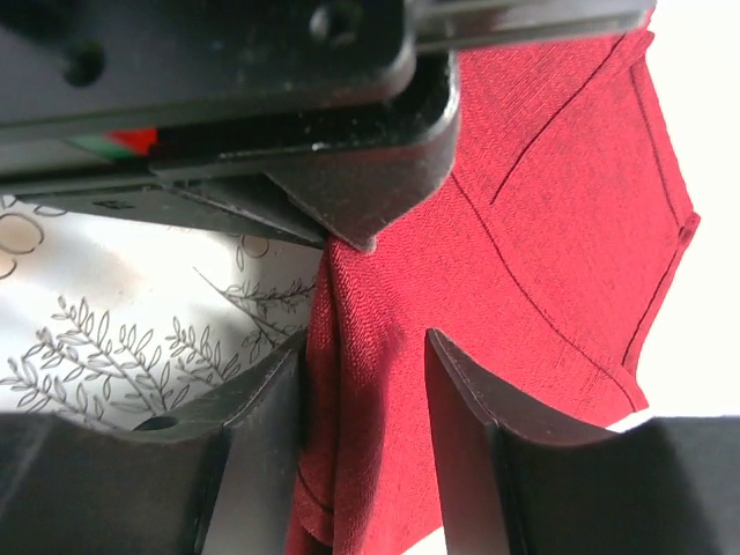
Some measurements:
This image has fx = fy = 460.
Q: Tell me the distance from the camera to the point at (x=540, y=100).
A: Somewhere near 21.1 cm.
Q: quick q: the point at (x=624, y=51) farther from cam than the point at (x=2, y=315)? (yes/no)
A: yes
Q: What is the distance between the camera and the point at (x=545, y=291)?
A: It's 23.2 cm away.
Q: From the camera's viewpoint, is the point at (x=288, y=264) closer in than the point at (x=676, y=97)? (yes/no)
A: yes
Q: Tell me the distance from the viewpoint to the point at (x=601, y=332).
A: Depth: 27.8 cm.
